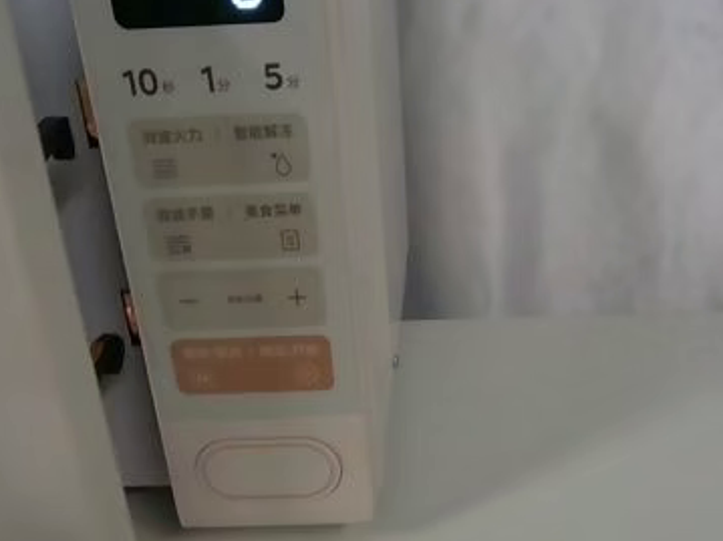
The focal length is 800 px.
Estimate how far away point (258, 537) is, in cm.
33.7
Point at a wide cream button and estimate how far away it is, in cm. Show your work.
Pixel: (270, 473)
Endpoints: (196, 468), (341, 468)
Span in pixels = 341 - 196 = 145 px
True span ≈ 5.7 cm
Depth = focal length · true span / span in pixels = 800 · 5.7 / 145 = 31.4 cm
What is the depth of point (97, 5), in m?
0.24
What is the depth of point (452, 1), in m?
0.52
